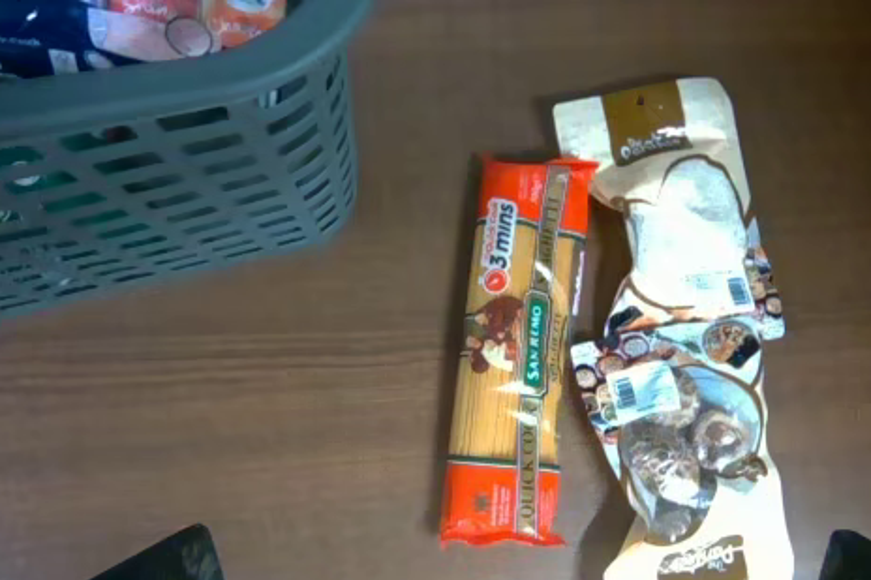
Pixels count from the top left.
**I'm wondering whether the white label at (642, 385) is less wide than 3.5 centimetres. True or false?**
false

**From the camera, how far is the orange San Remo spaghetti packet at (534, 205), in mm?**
468

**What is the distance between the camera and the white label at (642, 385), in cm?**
46.5

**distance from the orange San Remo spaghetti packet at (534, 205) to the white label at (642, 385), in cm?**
16.1

